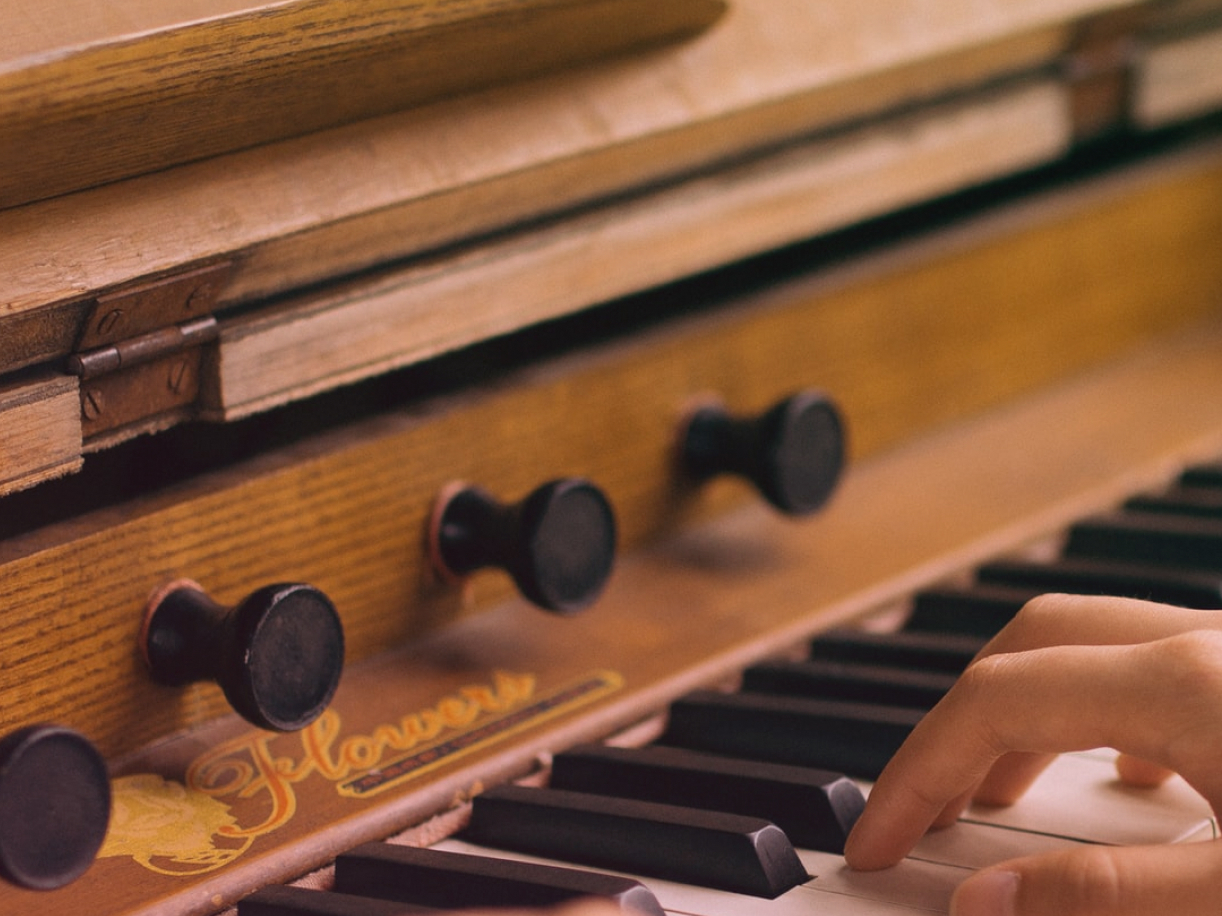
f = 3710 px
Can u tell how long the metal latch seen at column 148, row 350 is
5.5 cm, roughly.
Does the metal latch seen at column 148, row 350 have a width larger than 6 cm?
Nope
